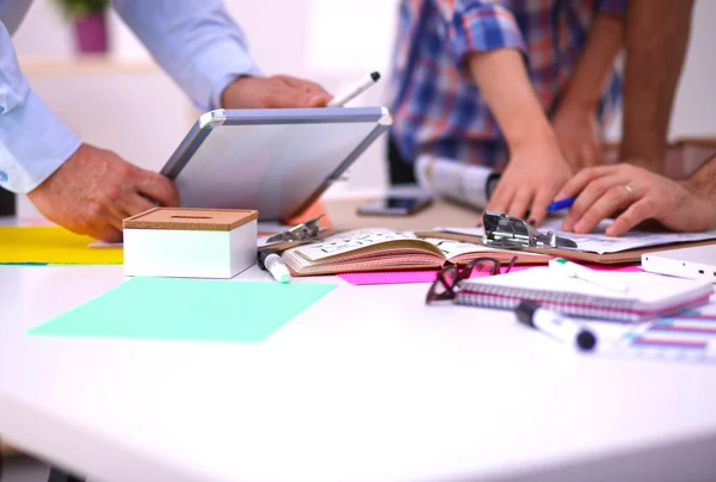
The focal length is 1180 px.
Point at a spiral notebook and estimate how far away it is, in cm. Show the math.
Location: (586, 294)
Edge pixels: (460, 291), (708, 298)
Size in the image = √((708 − 460)² + (298 − 291)²) = 248 px
Physical size ≈ 20.4 cm
Depth = focal length × physical size / size in the image = 1180 × 20.4 / 248 = 97.1 cm
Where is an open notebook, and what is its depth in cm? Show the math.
Location: (389, 253)
Edge pixels: (282, 255), (549, 258)
Size in the image = √((549 − 282)² + (258 − 255)²) = 267 px
Physical size ≈ 26.1 cm
Depth = focal length × physical size / size in the image = 1180 × 26.1 / 267 = 115.3 cm
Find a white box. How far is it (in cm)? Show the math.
Location: (190, 242)
Edge pixels: (124, 245), (257, 239)
Size in the image = √((257 − 124)² + (245 − 239)²) = 133 px
Physical size ≈ 12.6 cm
Depth = focal length × physical size / size in the image = 1180 × 12.6 / 133 = 111.8 cm
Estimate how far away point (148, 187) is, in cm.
125.7
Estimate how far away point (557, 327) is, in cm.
91.5
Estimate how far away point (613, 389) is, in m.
0.82
